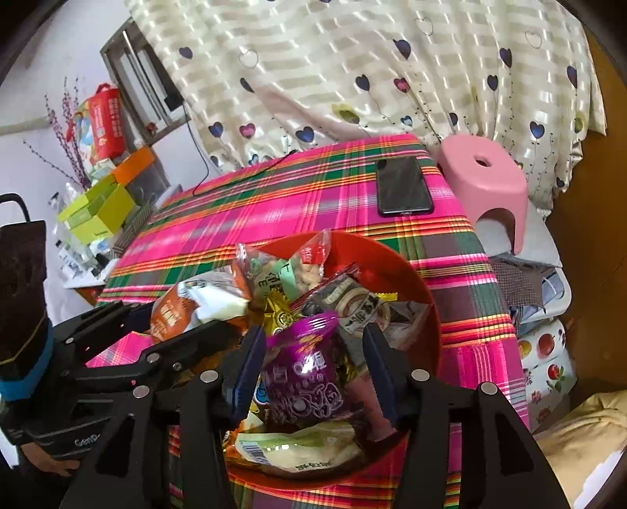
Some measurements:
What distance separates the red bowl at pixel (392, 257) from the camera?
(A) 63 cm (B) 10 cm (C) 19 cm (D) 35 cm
(C)
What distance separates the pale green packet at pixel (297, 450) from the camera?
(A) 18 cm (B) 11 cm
(B)
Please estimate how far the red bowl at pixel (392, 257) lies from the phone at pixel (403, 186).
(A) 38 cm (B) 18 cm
(B)
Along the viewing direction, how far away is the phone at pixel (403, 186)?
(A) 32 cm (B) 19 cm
(A)
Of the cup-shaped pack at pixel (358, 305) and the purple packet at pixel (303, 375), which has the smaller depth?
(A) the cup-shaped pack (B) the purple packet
(B)
